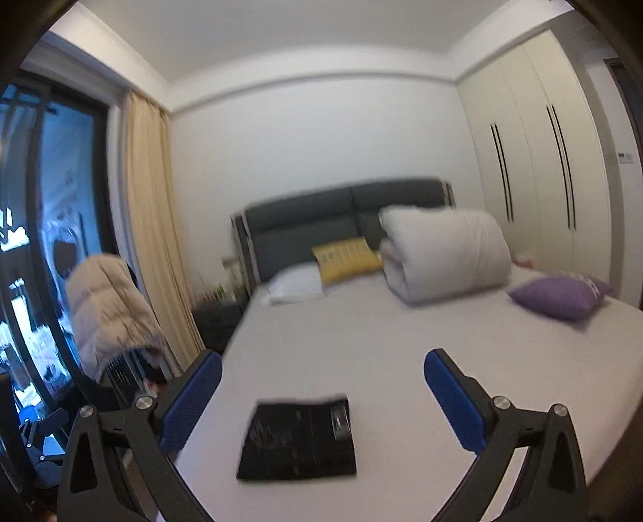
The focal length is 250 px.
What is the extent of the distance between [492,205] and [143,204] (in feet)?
10.500

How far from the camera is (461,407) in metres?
0.075

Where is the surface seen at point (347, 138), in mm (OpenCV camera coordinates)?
(211, -1274, 1958)

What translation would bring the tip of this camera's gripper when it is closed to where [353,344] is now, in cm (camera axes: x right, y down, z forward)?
(10.4, 20.1, 74.2)

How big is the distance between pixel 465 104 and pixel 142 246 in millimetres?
3367

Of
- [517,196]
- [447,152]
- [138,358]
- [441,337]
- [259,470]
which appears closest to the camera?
[259,470]

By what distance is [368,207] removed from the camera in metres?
2.002

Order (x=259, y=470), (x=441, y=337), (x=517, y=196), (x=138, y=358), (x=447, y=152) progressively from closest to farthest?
1. (x=259, y=470)
2. (x=441, y=337)
3. (x=138, y=358)
4. (x=517, y=196)
5. (x=447, y=152)

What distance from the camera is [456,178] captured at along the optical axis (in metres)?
2.115

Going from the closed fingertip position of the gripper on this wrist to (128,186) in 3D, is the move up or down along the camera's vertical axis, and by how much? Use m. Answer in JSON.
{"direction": "up", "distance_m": 0.683}

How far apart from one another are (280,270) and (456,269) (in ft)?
4.398

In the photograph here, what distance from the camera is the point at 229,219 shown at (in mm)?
2015

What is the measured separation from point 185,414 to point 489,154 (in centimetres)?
286.4

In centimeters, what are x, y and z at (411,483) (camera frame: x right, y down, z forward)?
(15.7, 36.7, 30.9)

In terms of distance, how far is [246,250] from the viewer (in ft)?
6.467

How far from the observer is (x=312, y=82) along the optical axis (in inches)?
70.29

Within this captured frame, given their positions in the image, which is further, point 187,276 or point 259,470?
point 187,276

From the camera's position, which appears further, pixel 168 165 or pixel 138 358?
pixel 168 165

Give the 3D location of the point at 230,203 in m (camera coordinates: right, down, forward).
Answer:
(-0.823, -0.671, 1.982)

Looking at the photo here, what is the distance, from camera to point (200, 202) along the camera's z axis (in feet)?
6.369

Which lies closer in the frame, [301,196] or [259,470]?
[259,470]

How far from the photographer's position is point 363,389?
0.616 metres

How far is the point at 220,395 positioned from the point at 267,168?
1.859 meters

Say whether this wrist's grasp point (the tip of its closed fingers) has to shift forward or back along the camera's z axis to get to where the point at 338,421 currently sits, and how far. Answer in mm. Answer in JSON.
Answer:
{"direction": "forward", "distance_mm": 344}

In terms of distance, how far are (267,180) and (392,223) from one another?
1.281m

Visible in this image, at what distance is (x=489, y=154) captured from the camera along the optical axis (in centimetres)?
187.8

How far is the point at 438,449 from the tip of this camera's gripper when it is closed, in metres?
0.444
